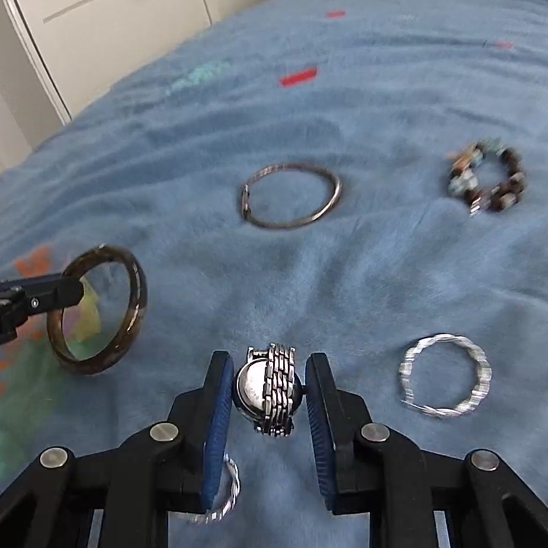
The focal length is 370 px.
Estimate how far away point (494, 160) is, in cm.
21.2
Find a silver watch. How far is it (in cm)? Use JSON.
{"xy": [268, 390], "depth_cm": 10.6}
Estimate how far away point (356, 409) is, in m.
0.09
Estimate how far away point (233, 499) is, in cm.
13.3
